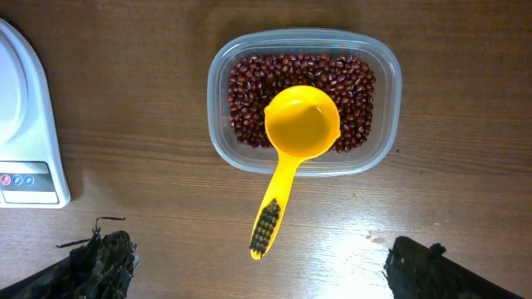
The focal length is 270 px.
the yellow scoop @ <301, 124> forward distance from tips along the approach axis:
6 inches
